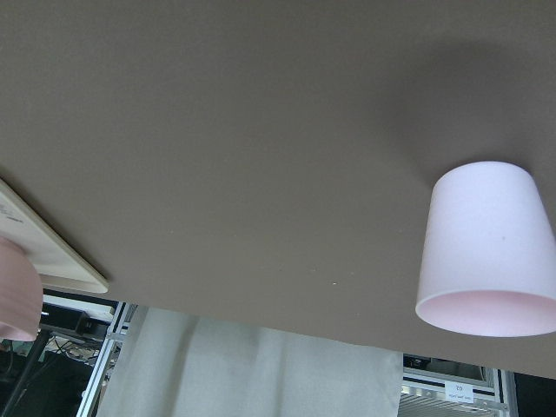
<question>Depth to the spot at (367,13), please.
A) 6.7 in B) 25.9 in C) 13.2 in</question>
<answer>A</answer>
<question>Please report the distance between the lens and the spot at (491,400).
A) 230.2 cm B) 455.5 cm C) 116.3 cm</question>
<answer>C</answer>
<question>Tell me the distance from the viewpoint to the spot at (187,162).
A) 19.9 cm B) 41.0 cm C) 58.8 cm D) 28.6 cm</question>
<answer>D</answer>
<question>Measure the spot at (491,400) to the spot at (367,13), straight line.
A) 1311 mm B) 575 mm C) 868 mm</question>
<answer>A</answer>
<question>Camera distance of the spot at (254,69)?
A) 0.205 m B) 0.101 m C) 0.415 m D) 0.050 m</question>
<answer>A</answer>
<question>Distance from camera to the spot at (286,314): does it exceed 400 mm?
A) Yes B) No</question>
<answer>A</answer>
